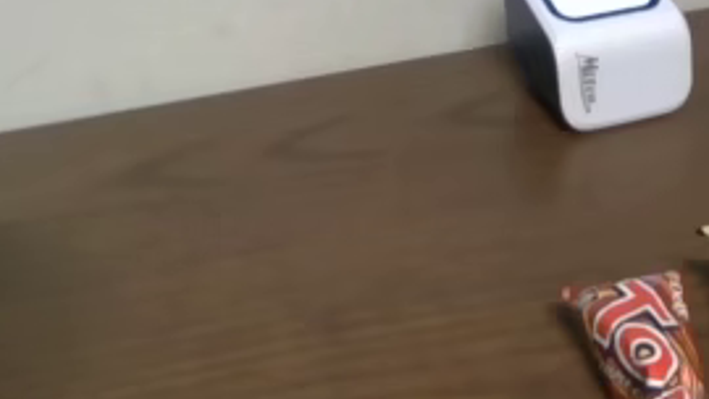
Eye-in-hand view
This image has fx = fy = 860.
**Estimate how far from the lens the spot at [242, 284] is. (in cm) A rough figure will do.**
43 cm

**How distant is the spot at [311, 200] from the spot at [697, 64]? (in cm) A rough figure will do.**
29 cm

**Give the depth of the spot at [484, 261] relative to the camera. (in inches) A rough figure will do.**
16 in

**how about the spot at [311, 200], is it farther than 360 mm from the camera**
yes

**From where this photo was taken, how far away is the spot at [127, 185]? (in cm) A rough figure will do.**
53 cm

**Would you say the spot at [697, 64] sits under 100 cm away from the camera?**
yes

